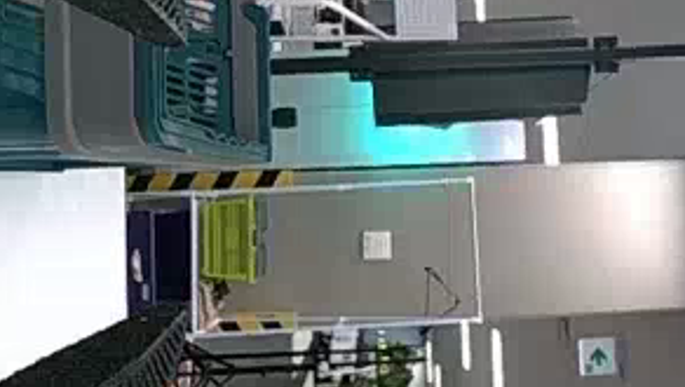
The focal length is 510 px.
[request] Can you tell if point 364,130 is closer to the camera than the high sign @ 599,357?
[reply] Yes.
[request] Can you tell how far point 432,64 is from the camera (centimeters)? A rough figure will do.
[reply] 155 centimeters.
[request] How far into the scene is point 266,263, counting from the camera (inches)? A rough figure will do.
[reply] 89 inches.
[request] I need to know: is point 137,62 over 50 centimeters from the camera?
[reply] No.
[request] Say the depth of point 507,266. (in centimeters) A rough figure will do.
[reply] 227 centimeters.
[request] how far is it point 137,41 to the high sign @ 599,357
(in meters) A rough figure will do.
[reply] 3.55 meters.
